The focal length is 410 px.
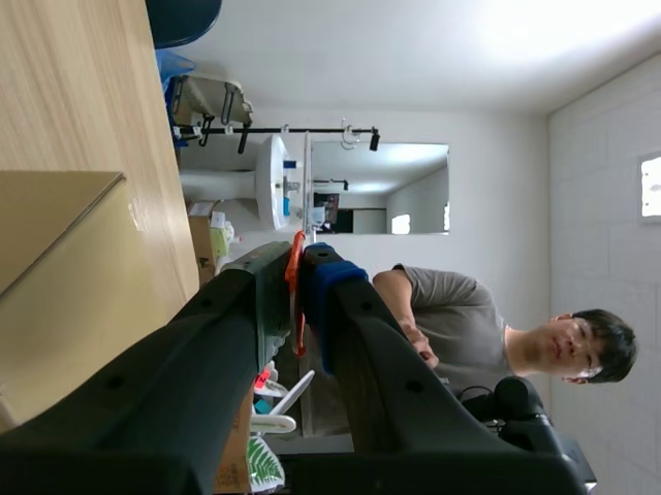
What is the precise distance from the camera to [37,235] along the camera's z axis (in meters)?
0.130

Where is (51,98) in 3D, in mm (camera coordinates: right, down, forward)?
(-201, -104, 280)

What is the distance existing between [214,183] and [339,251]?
3.024 ft

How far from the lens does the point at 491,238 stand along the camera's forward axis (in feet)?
8.908

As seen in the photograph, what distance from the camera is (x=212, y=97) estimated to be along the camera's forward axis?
2069 millimetres

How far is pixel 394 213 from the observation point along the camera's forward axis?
2.916 meters

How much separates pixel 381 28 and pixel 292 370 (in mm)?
1458

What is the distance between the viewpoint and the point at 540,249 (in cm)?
271.7

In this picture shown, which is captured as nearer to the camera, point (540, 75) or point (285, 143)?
point (540, 75)

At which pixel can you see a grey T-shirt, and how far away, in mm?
(444,310), 1101 mm

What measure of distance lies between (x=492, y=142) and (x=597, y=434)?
6.160ft

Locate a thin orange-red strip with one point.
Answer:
[293,270]

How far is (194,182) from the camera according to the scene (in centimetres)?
223.0

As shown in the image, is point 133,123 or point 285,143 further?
point 285,143

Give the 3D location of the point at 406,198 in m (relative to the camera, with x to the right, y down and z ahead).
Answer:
(0.499, -0.334, 2.896)

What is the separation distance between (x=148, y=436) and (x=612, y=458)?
2.854 meters

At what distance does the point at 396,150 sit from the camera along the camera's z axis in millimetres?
2702

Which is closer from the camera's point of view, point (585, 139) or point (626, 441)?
point (626, 441)

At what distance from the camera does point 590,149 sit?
2.323 metres
